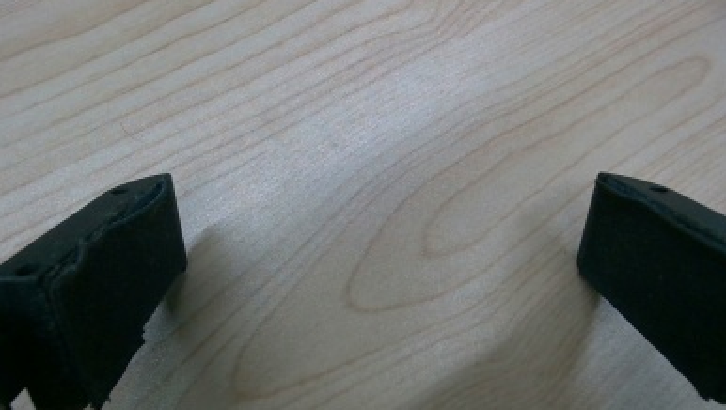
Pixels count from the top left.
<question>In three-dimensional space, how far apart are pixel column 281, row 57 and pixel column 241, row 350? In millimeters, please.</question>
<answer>80 mm</answer>
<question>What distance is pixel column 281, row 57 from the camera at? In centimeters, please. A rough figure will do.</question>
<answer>12 cm</answer>
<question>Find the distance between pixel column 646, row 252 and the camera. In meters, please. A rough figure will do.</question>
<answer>0.07 m</answer>
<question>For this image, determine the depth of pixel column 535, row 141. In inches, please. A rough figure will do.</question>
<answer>4 in</answer>
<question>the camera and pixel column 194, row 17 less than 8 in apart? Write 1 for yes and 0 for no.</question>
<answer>1</answer>
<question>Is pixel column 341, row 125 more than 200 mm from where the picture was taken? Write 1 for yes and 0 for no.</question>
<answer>0</answer>
